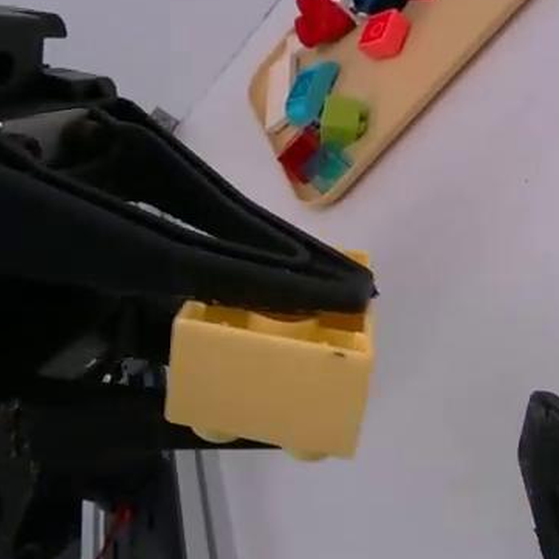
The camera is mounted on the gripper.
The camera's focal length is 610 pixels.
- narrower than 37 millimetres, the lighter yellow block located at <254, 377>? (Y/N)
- Y.
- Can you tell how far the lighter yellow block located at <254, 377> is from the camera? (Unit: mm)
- 95 millimetres.
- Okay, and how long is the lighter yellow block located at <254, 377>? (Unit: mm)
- 31 millimetres.
